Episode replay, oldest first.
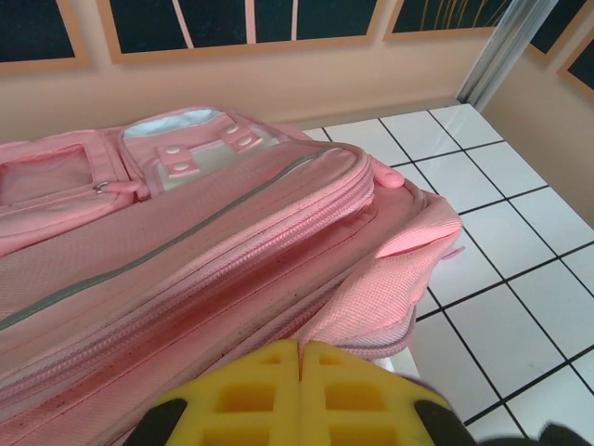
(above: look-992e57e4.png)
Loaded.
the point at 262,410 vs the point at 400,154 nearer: The point at 262,410.
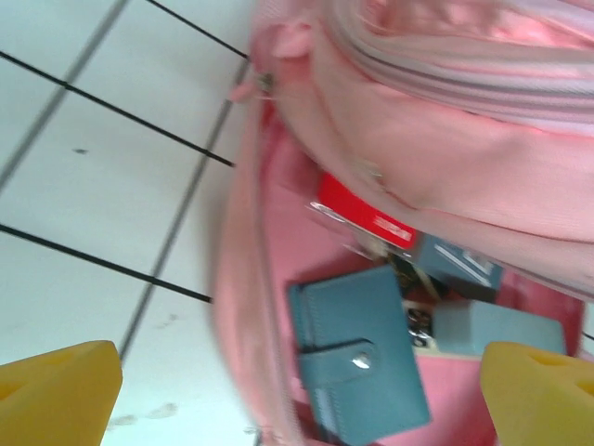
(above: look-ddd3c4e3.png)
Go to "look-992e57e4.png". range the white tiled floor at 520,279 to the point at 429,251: 40.3 centimetres.
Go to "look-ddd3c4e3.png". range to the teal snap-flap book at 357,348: 23.4 centimetres.
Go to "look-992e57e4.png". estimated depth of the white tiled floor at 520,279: 43.8 centimetres.
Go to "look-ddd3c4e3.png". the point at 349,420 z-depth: 22.6 centimetres.
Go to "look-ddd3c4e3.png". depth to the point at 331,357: 23.0 centimetres.
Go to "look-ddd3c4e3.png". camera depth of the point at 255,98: 24.3 centimetres.
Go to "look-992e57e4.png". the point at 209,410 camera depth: 6.3 centimetres.
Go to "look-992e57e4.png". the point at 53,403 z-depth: 12.3 centimetres.
